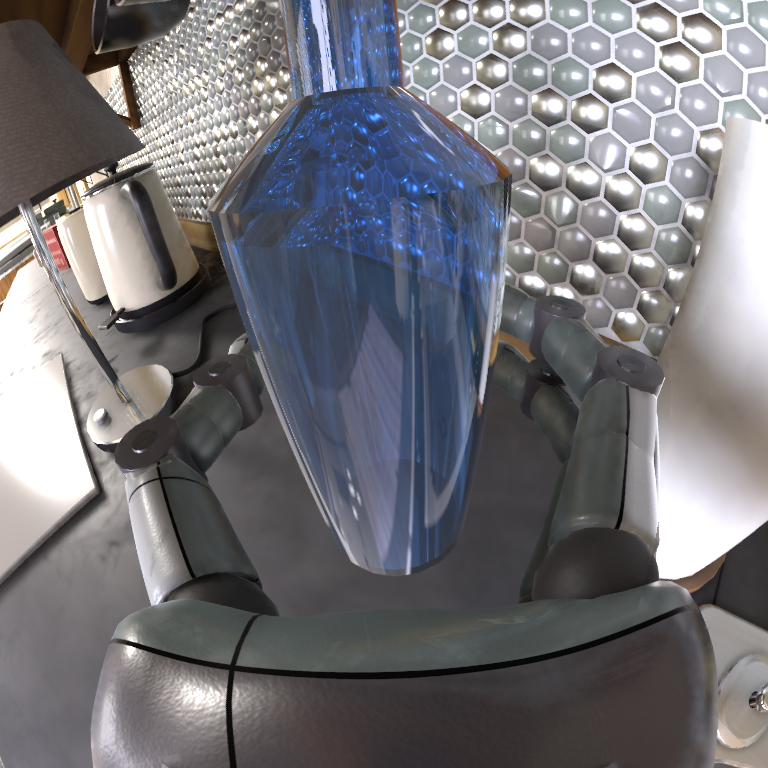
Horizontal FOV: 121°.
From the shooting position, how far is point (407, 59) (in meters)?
0.210

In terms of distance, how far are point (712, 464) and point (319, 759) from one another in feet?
0.548

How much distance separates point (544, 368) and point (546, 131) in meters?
0.196

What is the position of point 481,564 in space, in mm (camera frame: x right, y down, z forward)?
(60, 111, 200)

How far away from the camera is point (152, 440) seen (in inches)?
3.01

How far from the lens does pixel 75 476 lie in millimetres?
255

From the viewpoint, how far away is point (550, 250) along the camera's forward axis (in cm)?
24.8

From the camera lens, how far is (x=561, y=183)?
0.685ft

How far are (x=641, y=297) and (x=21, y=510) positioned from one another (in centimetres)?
58.7

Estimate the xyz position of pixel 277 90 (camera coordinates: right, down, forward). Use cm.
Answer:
(-12.0, -33.1, 30.6)

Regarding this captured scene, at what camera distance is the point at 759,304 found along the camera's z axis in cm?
7.3

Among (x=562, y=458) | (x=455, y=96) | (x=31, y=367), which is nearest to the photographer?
(x=562, y=458)

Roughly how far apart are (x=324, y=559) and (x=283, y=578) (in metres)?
0.030

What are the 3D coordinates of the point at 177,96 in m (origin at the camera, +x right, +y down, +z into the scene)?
(-0.363, -0.506, 0.427)

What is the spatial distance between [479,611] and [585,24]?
28.6 cm

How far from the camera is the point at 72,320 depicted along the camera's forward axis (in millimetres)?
238

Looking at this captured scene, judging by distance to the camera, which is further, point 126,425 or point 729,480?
point 126,425

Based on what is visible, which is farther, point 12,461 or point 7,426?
point 7,426

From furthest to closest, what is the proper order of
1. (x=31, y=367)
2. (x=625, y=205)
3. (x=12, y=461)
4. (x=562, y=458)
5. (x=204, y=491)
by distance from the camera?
(x=31, y=367) → (x=12, y=461) → (x=625, y=205) → (x=562, y=458) → (x=204, y=491)

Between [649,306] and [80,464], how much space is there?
1.681ft

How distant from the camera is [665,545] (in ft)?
0.462

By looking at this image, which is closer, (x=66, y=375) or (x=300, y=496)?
(x=300, y=496)

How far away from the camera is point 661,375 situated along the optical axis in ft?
0.213
